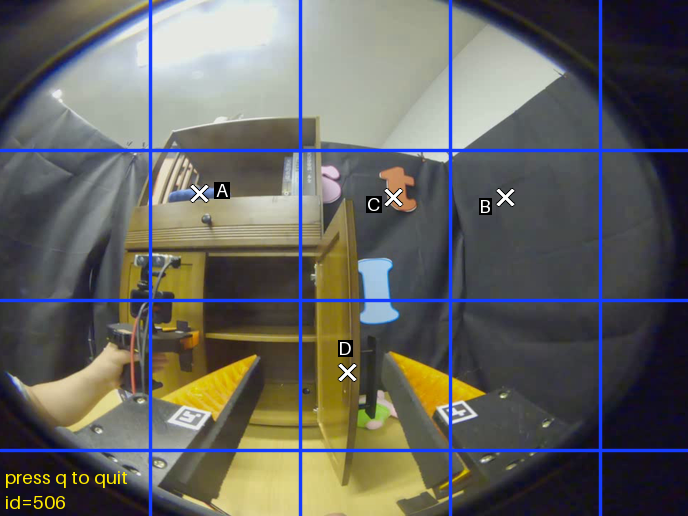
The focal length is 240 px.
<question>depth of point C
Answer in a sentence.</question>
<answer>I'd say 1119 millimeters.</answer>
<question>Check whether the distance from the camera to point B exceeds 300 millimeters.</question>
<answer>Yes.</answer>
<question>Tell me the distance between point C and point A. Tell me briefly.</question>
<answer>Looks like 888 millimeters.</answer>
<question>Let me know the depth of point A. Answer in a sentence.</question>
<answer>It's roughly 542 millimeters from the lens.</answer>
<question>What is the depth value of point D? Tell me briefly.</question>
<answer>Approximately 234 millimeters.</answer>
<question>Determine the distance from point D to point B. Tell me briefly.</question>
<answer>approx 1082 millimeters</answer>
